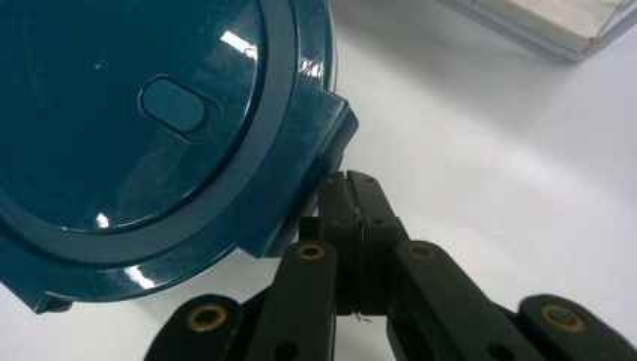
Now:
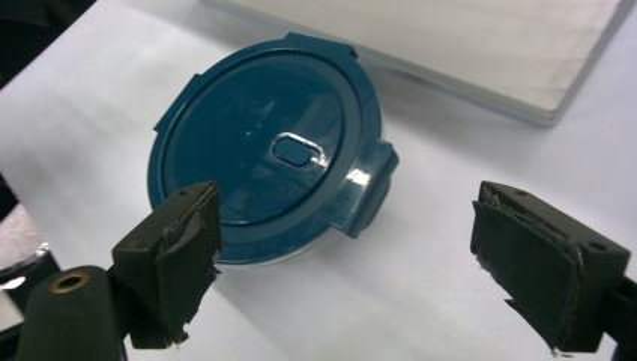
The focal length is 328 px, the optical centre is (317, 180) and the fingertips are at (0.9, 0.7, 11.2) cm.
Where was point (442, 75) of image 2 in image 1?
out of view
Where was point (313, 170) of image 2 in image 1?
[210, 144]
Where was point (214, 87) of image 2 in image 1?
out of view
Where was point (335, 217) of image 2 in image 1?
[246, 235]
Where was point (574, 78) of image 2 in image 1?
out of view
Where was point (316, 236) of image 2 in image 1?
[216, 261]
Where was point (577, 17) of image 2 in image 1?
out of view
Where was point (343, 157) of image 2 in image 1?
[262, 119]
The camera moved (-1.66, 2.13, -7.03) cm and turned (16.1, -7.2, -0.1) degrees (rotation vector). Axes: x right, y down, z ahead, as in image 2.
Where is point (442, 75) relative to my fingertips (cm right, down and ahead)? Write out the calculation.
Same point in image 1: out of view, so can't triangulate
Depth ≈ 23.4 cm
Right of the camera = (x - centre x) · depth / focal length = (442 - 317) · 23.4 / 328 = 8.9 cm
Down from the camera = (y - centre y) · depth / focal length = (75 - 180) · 23.4 / 328 = -7.5 cm
Offset = (right, down, depth) - fingertips = (8.9, -7.5, 23.4) - (0.9, 0.7, 11.2) = (8.0, -8.2, 12.2) cm
Would the fingertips close on that exact spot? no
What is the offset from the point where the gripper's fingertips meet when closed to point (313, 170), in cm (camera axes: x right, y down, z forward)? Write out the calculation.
Same point in image 1: (210, 144)
Lens distortion: small
Corrected for the turn = (210, 144) rotated by (-16.1, 7.2, 0.1) degrees = (254, 237)
Shift in y = 237 - 170 = 67 px
Pixels from centre = 237 - 180 = 57 px
Depth = (focal length · move down - pixels from centre · move ahead) / shift = (328 · 2.13 - 57 · (-7.03)) / 67 = (698.64 - (-400.71)) / 67 = 1099.35 / 67 = 16.4 cm
Right of the camera = (x - centre x) · depth / focal length = (313 - 317) · 16.4 / 328 = -0.2 cm
Down from the camera = (y - centre y) · depth / focal length = (170 - 180) · 16.4 / 328 = -0.5 cm
Offset = (right, down, depth) - fingertips = (-0.2, -0.5, 16.4) - (0.9, 0.7, 11.2) = (-1.1, -1.2, 5.2) cm
Would the fingertips close on that exact spot? no
